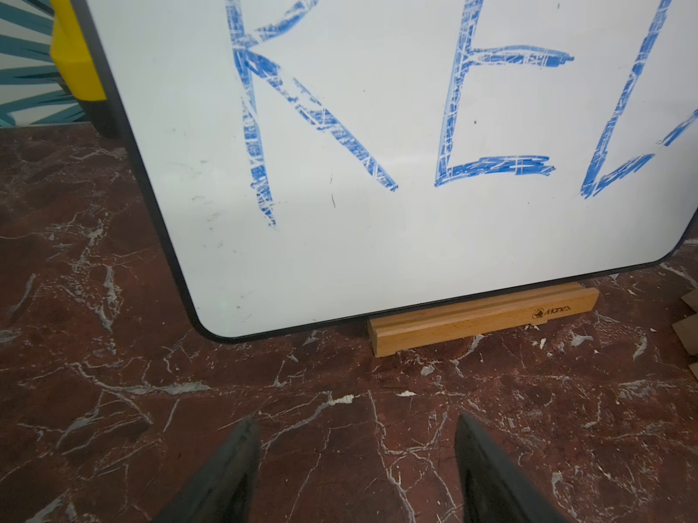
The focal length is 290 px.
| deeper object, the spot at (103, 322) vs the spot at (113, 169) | spot at (113, 169) |
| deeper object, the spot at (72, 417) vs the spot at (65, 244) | spot at (65, 244) |
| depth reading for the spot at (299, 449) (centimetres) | 22.1 |
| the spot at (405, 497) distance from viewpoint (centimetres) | 20.9 |
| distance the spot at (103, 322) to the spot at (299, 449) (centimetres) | 20.3 |
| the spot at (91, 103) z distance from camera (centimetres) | 21.6 |
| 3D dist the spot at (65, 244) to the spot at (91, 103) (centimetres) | 16.3 |
